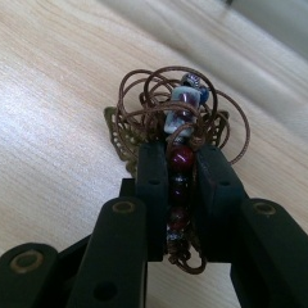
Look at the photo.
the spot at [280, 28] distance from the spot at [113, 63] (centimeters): 7
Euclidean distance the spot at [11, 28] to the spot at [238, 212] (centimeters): 12
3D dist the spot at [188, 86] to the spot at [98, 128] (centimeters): 5
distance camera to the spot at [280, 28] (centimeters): 12
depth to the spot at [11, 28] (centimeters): 12
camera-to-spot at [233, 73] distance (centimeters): 12
